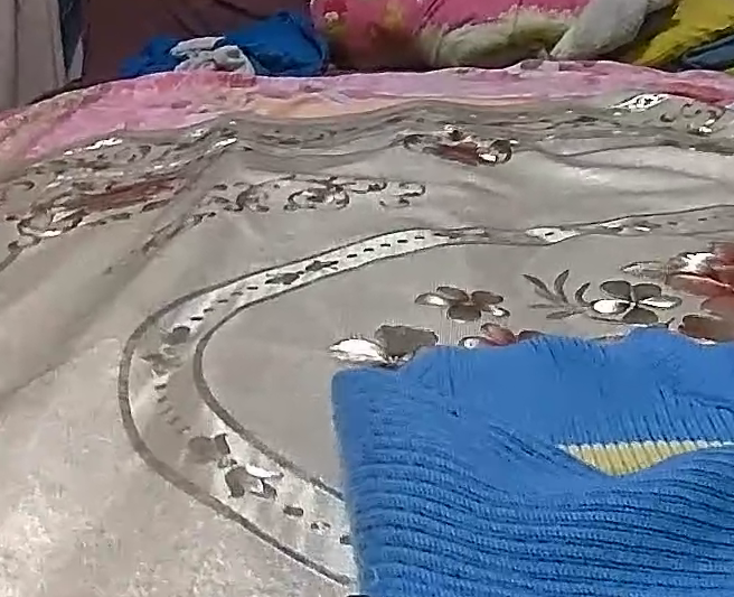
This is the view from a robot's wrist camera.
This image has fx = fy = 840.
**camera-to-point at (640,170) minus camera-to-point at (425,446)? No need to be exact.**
The gap is 0.36 meters.

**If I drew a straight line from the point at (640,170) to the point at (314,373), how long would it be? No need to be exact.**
They're about 0.37 meters apart.

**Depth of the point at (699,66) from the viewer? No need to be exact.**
The point at (699,66) sits about 1.63 meters away.

